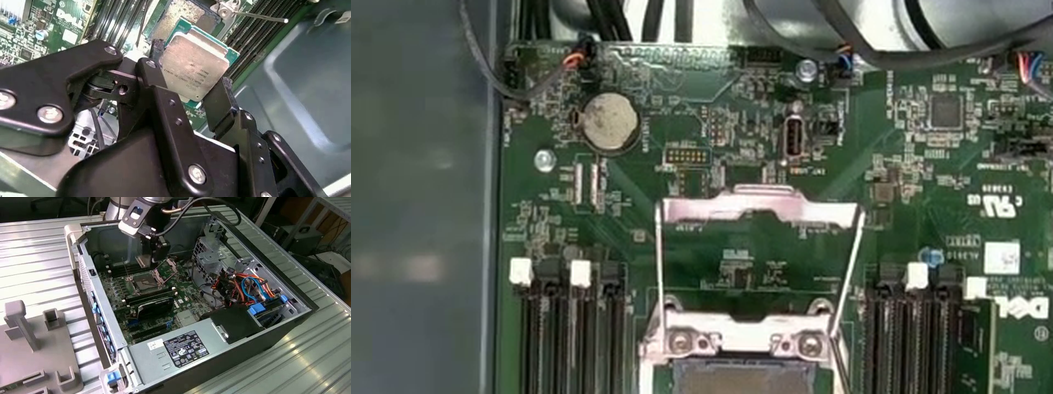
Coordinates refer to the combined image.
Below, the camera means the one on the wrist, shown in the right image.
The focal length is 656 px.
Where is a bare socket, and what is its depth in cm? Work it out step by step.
Location: (742, 391)
Endpoints: (672, 393), (827, 393)
Apparent size = 827 - 672 = 155 px
Real size ≈ 5.6 cm
Distance from the camera = focal length * real size / apparent size = 656 * 5.6 / 155 = 23.7 cm
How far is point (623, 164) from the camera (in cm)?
23.8
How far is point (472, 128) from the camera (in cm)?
21.4
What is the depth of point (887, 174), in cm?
23.9
